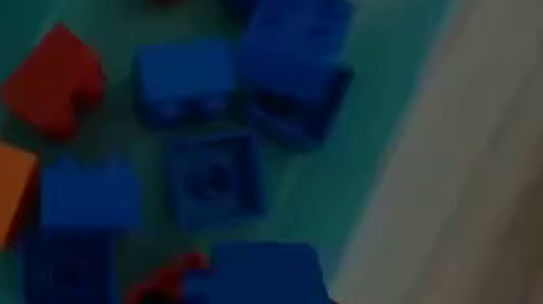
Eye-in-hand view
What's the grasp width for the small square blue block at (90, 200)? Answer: Around 2.1 centimetres
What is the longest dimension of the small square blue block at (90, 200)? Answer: Around 3.1 centimetres
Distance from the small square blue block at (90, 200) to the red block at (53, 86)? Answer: Around 3.9 centimetres
